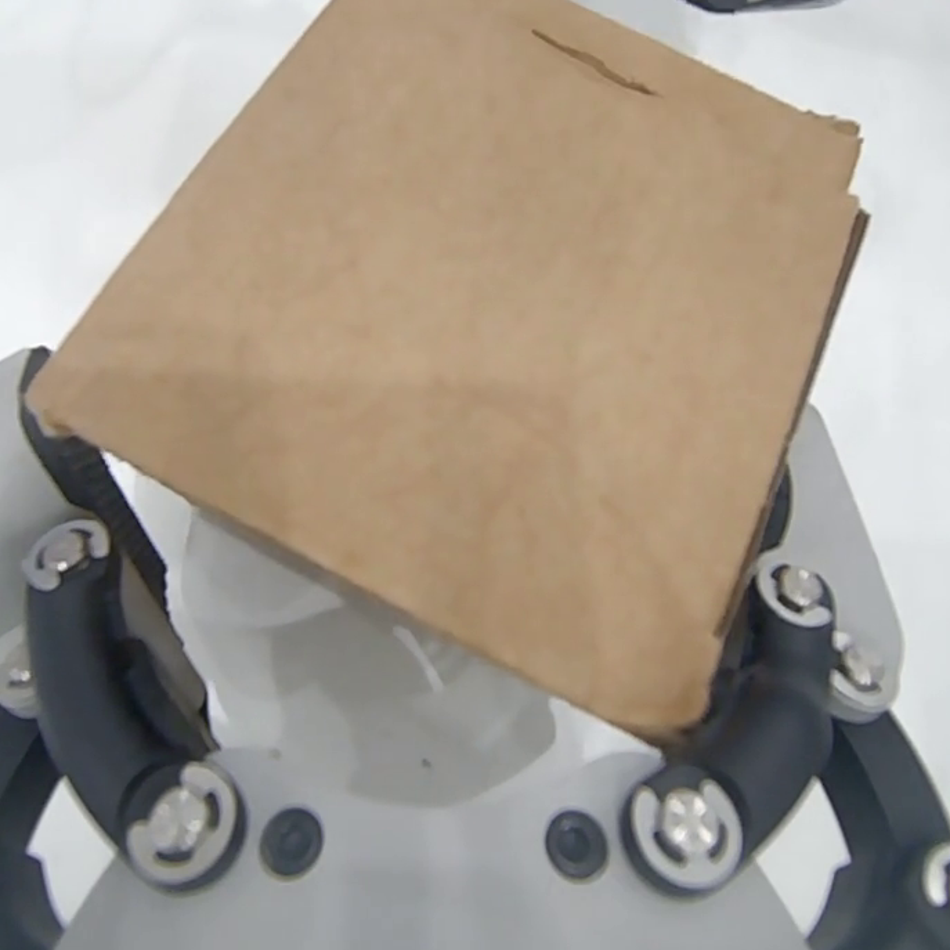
[request] open gripper how much for the carton?
[reply] ~9 centimetres
[request] what depth is the carton at
[reply] ~8 centimetres
